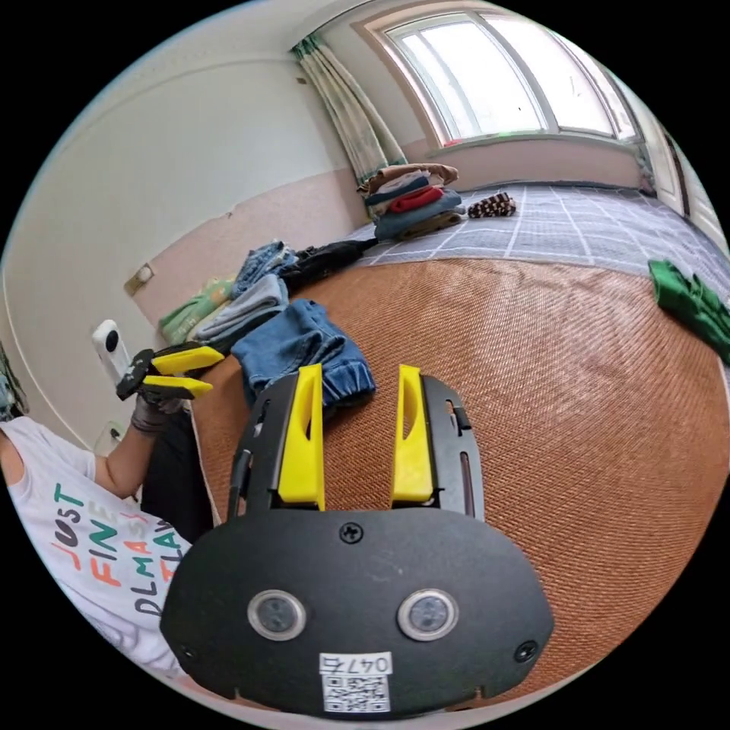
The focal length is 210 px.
i need the depth for the spot at (484, 423)
Roughly is fine.
=> about 11 inches
How far away does the spot at (238, 266) sit from the point where this was shot? Roughly is fine.
=> about 66 inches
Give an estimate of the distance between the spot at (297, 294) and the spot at (541, 434). Roughly is fine.
=> about 45 inches
Could you check which is nearer to the camera, the spot at (297, 294) or the spot at (546, 452)?
=> the spot at (546, 452)
What's the z-distance of the spot at (232, 332) from the camera? Roughly is fine.
=> about 33 inches
Please tell me the depth of the spot at (211, 254) as seen from the camera. Roughly is fine.
=> about 58 inches
Is the spot at (541, 434) at less than 13 inches from the camera? Answer yes or no.
=> yes
